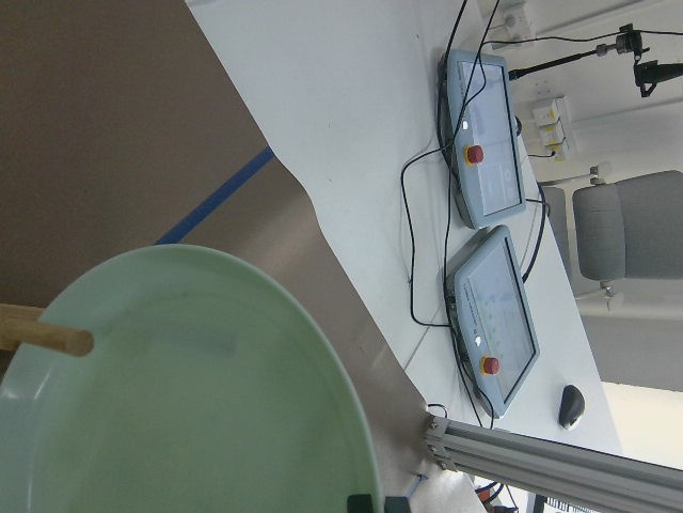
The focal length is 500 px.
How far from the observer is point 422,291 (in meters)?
0.775

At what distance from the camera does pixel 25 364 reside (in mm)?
219

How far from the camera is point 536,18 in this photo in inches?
82.34

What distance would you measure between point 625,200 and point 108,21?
86.22 inches

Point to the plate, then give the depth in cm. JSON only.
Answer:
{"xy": [193, 395], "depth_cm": 22.0}

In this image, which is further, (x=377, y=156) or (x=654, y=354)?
(x=654, y=354)

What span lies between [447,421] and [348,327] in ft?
0.624

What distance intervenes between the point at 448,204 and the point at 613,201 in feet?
5.081

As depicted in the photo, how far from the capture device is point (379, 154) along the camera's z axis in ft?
2.314

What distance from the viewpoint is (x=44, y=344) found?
6.93 inches

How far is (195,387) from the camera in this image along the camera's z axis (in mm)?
220

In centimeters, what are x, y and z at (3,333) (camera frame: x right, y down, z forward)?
(-14.1, 3.1, 20.6)

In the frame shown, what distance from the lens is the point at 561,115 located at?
2.283 m

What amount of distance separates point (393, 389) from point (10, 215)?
15.62 inches

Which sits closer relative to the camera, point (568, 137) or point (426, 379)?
point (426, 379)

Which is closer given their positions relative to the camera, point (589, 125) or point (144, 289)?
point (144, 289)

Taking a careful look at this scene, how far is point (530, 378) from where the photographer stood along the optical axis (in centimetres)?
106.4

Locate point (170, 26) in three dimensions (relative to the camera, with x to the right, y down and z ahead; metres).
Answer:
(-0.127, -0.172, 0.367)
